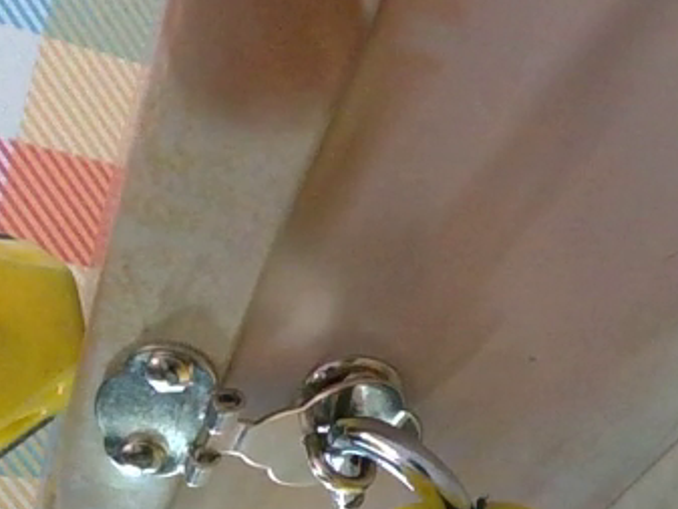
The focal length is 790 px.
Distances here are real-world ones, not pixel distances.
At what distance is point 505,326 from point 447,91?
3.4cm

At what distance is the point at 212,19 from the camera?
2.56 inches

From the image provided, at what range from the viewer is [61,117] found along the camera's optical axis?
2.221ft

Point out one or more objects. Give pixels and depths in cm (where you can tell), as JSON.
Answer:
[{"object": "small riveted metal stud", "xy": [153, 411], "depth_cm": 9.6}, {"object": "thin silvery ring", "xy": [389, 461]}]

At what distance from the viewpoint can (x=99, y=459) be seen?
0.106m

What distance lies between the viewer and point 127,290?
8.5 cm

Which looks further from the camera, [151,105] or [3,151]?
[3,151]

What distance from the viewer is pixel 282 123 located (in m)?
0.072

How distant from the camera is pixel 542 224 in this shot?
3.25 inches

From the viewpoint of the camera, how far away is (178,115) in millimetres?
71

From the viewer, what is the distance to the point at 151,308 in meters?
0.087

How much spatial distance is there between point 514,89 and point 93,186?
0.651 meters

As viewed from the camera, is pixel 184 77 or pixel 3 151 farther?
pixel 3 151

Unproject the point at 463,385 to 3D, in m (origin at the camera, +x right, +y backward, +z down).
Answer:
(0.016, -0.100, 0.017)

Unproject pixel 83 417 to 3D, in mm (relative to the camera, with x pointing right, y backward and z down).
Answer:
(-30, -100, 20)

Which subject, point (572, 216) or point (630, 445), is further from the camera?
point (630, 445)

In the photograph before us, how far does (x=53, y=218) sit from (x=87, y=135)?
73mm
